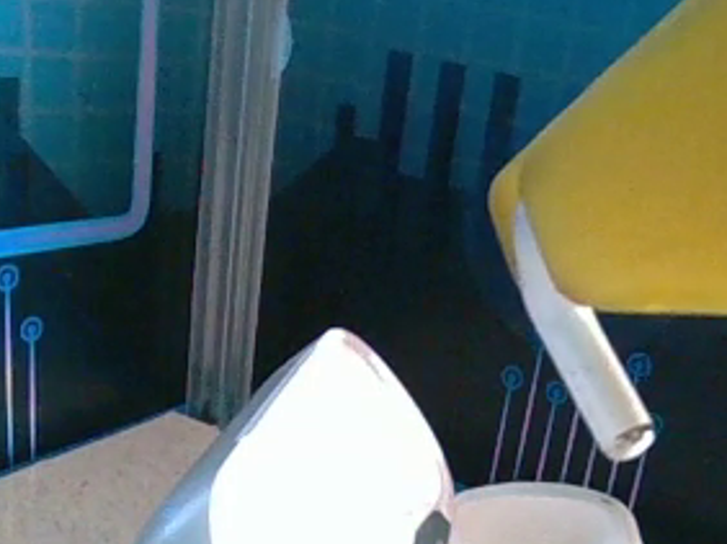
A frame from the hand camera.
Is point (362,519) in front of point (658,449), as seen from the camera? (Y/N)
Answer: Y
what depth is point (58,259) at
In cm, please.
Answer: 72.0
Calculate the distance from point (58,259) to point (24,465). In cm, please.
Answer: 14.7
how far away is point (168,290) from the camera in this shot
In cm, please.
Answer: 81.1
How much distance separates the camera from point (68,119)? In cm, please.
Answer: 70.1
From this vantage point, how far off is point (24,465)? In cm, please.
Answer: 73.3
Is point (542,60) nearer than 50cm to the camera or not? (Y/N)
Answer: N
